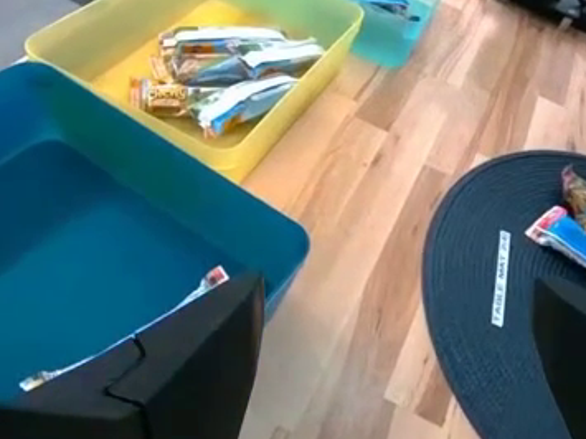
Prompt: If you had to move the half-hidden Chewy bar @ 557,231 by hand to line it up with the gripper, which sideways direction in the image would you move it?
Response: left

Prompt: Is it more than 700 millimetres in a straight line from the gripper's fingertips to the teal bin @ 32,226?
Response: no

